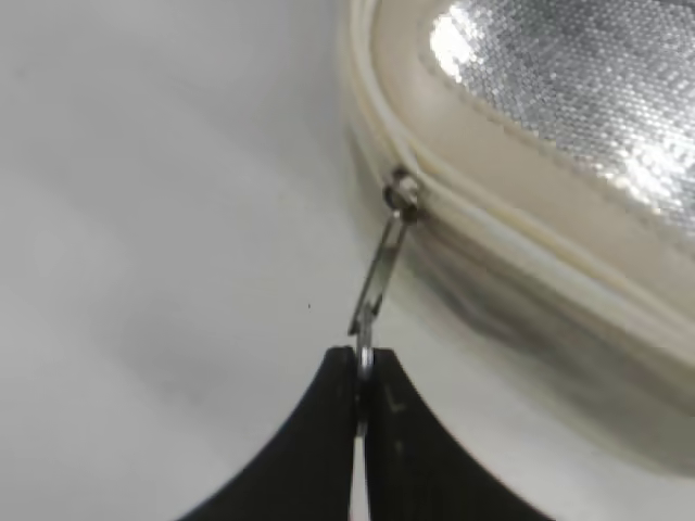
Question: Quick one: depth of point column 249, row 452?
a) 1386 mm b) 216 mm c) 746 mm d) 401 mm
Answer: b

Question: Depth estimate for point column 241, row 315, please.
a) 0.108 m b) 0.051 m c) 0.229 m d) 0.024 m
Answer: c

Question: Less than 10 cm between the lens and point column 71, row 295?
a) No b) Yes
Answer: a

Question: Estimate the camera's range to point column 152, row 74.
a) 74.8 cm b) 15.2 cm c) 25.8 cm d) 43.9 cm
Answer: c

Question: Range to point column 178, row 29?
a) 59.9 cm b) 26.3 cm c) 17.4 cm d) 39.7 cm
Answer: b

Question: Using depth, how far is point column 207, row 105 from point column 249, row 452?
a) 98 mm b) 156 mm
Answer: b

